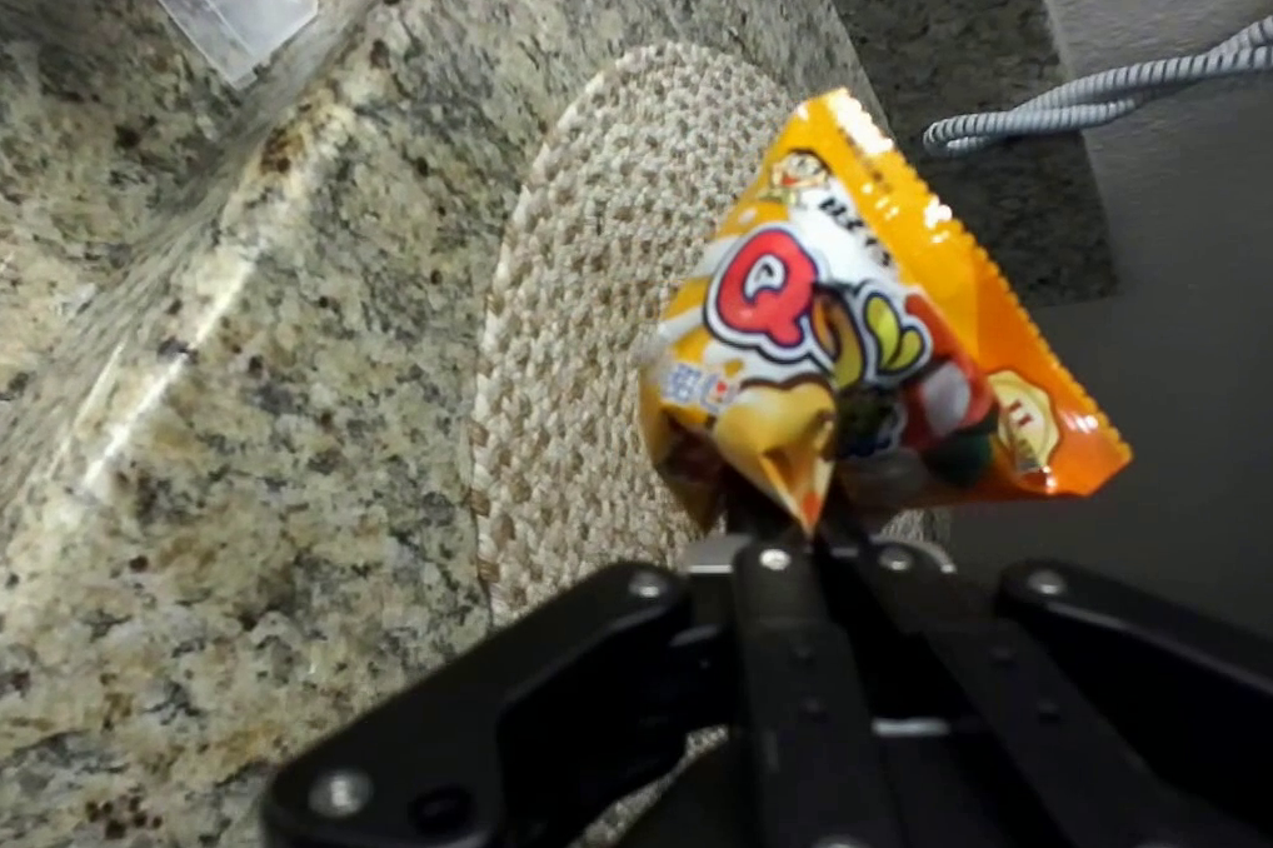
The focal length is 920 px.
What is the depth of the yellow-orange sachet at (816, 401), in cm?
15.2
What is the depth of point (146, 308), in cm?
22.9
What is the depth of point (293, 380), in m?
0.235
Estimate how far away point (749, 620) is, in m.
0.110
